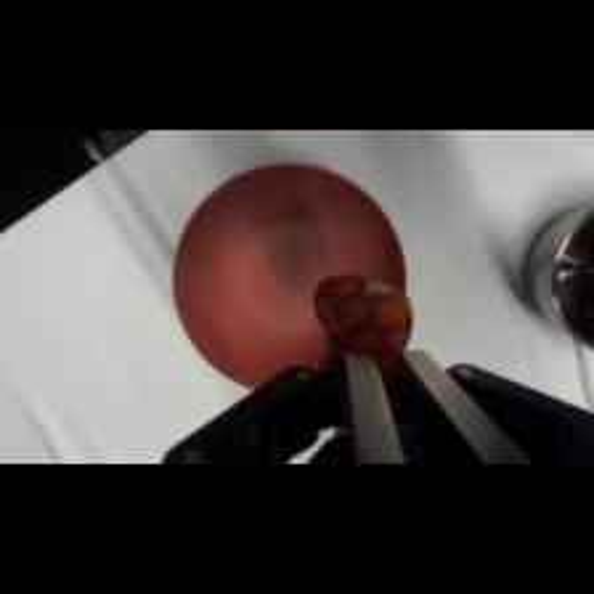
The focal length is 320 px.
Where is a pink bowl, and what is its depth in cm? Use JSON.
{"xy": [258, 285], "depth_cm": 29.5}
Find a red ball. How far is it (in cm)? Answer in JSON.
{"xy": [361, 314], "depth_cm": 12.6}
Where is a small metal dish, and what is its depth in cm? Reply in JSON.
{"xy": [568, 271], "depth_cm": 29.7}
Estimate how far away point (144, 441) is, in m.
0.332
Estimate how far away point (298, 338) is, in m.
0.297
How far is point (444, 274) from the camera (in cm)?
29.6
